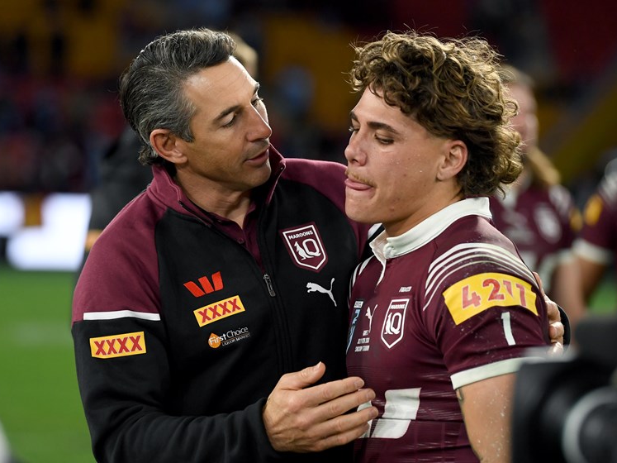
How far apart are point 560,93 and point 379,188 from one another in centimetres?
3594

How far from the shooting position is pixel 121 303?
541 cm

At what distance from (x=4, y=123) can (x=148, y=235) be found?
31.9 m

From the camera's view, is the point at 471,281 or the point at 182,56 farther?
the point at 182,56

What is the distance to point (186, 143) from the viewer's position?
6019mm

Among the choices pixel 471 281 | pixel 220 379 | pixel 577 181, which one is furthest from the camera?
pixel 577 181

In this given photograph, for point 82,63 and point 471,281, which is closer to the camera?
point 471,281

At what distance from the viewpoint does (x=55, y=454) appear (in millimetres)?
13317

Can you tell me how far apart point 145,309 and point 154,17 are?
119ft

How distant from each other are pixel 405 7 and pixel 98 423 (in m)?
38.2

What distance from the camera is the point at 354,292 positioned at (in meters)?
5.76

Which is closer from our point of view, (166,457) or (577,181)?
(166,457)

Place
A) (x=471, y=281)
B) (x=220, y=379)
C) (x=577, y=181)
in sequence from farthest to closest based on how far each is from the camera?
1. (x=577, y=181)
2. (x=220, y=379)
3. (x=471, y=281)

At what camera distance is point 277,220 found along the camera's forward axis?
19.6 ft

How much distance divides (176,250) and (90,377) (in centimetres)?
50

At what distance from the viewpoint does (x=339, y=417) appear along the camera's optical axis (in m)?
4.83

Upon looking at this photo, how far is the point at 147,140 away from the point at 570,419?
3442 millimetres

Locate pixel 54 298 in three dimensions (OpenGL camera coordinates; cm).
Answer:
(-329, -87, -2709)

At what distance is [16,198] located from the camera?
33898mm

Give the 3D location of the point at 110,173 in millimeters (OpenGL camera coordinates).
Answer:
(-784, 230, -8272)

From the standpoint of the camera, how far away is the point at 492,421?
449 centimetres

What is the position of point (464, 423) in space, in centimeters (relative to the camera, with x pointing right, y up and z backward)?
(36, -44, -478)

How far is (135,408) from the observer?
17.3 feet
